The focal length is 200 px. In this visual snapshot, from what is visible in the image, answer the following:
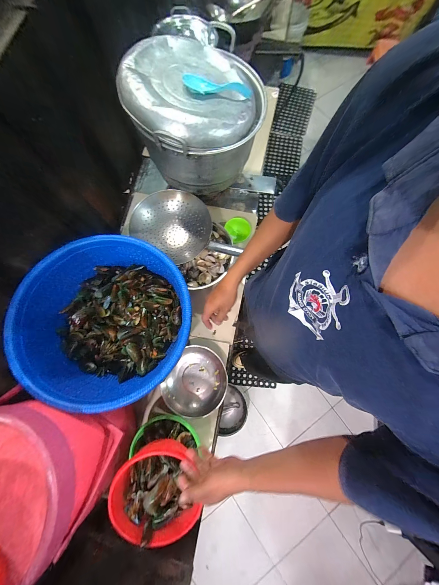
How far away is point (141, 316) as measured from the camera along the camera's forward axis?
2.335 feet

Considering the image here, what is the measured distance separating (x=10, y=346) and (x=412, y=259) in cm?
81.7

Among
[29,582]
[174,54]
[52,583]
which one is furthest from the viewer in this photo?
[174,54]

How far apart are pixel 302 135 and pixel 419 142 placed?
93.94 inches

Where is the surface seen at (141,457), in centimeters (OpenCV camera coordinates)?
(-18.8, 39.6, 49.0)

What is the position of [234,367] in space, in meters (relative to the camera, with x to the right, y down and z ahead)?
(0.103, 0.508, 1.391)

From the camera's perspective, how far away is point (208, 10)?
103.5 centimetres

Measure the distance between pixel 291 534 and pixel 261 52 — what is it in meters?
2.905

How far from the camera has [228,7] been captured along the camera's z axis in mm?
1088

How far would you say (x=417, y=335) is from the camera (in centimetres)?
15.2

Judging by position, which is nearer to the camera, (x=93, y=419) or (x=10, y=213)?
(x=93, y=419)

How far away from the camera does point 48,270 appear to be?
0.623 m

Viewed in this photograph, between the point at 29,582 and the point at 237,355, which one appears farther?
the point at 237,355

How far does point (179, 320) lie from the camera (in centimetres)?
70.9

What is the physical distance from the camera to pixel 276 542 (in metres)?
1.256

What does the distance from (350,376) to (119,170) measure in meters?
1.212

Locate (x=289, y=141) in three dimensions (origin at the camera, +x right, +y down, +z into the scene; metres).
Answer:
(0.653, -1.419, 1.914)

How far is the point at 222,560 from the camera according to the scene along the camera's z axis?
1199 millimetres

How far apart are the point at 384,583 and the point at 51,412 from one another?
82.16 inches

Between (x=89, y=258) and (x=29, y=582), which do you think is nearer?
(x=29, y=582)

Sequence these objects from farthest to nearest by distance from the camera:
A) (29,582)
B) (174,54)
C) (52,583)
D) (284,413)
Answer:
(284,413) > (174,54) > (52,583) > (29,582)

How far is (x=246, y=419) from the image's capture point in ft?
4.320

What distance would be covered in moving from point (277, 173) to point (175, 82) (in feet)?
4.845
